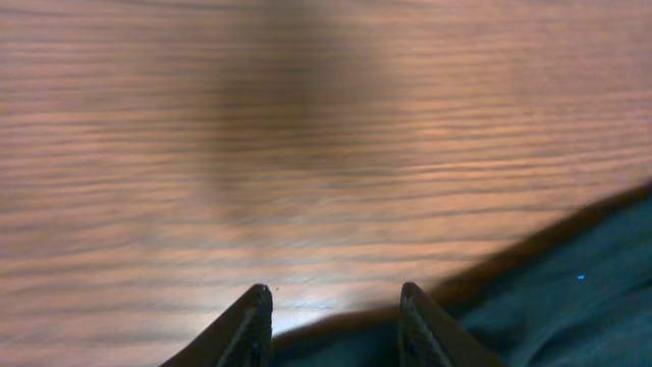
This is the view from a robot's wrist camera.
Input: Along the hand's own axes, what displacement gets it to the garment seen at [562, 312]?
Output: 0.149 metres right, 0.092 metres down and 0.080 metres forward.
